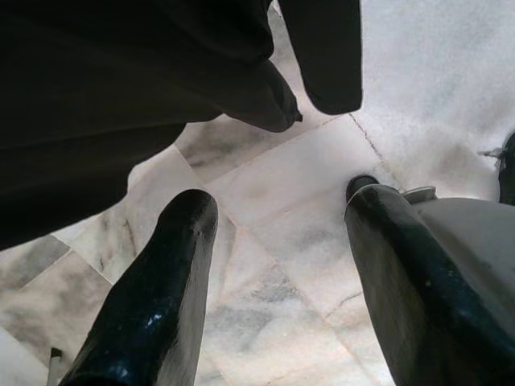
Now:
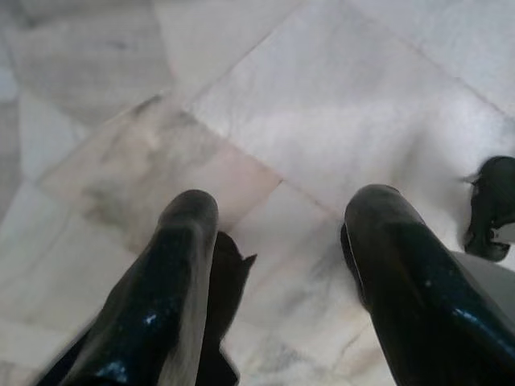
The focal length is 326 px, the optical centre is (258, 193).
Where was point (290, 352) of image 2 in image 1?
[290, 287]
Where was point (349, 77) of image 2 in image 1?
[453, 31]
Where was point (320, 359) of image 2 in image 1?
[317, 302]
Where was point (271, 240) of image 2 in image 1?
[313, 170]
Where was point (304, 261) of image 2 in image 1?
[337, 203]
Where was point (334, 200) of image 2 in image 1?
[390, 152]
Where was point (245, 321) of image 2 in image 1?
[257, 242]
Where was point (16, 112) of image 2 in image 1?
out of view
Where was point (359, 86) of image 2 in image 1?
[459, 44]
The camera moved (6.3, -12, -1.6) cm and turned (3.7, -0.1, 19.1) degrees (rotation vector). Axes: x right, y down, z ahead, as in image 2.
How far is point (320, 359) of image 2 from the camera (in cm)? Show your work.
Same point in image 1: (317, 302)
Lens distortion: small
Corrected for the turn = (317, 302) rotated by (-3.7, 0.1, -19.1) degrees = (356, 299)
Shift in y = 299 − 359 = -60 px
Pixels from centre = 299 − 193 = 106 px
Depth = (focal length × move down − pixels from centre × move ahead) / shift = (326 × (-12) − 106 × (-1.6)) / (-60) = (-3912 − (-169.6)) / (-60) = -3742.4 / (-60) = 62.4 cm
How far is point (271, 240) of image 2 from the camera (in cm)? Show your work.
Same point in image 1: (313, 170)
Lens distortion: small
Corrected for the turn = (313, 170) rotated by (-3.7, 0.1, -19.1) degrees = (306, 174)
Shift in y = 174 − 240 = -66 px
Pixels from centre = 174 − 193 = -19 px
Depth = (focal length × move down − pixels from centre × move ahead) / shift = (326 × (-12) − (-19) × (-1.6)) / (-66) = (-3912 − 30.4) / (-66) = -3942.4 / (-66) = 59.7 cm
